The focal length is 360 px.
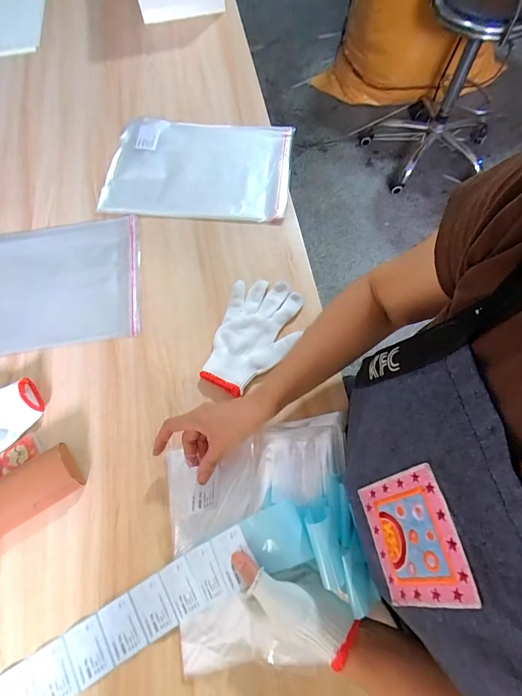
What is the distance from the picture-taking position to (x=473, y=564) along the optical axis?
0.21 m

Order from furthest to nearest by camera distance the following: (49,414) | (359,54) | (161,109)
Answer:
(359,54)
(161,109)
(49,414)

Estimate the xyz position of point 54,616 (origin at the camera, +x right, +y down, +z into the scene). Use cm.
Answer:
(-24.4, 31.7, 42.5)

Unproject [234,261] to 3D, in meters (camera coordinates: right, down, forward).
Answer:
(-0.045, -0.147, 0.612)

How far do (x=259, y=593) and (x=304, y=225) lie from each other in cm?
149.3

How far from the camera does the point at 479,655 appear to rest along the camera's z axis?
0.663 feet

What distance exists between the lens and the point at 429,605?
0.23 metres

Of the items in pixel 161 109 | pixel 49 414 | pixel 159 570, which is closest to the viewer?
pixel 159 570

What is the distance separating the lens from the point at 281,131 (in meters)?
0.72

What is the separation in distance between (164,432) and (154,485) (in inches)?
3.61

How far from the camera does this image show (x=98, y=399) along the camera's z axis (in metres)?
0.53

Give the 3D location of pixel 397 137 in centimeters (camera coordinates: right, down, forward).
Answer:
(69.8, -107.8, 183.9)

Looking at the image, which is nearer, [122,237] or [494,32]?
[122,237]

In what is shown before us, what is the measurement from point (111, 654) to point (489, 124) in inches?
95.03

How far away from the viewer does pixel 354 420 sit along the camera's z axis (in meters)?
0.35

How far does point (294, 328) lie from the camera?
1.813ft

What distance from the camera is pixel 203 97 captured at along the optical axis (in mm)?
862

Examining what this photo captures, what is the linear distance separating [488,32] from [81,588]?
6.222 feet

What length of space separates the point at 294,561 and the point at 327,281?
4.361ft

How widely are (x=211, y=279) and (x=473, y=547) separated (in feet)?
1.65

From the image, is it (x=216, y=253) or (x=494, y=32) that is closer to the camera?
(x=216, y=253)

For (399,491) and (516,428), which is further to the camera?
(399,491)

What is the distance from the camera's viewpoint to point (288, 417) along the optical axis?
50.8 centimetres
